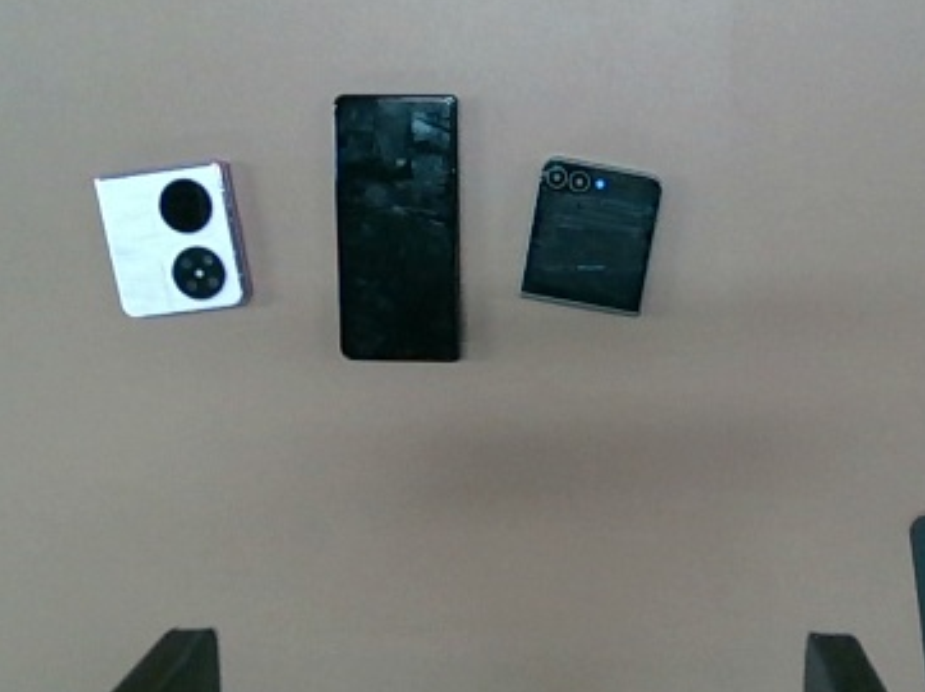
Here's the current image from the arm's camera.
measured depth of the longer black slab phone at pixel 397,141: 56.7 centimetres.
the longer black slab phone at pixel 397,141 breadth: 7.0 centimetres.
approx. length of the longer black slab phone at pixel 397,141: 15.4 centimetres.
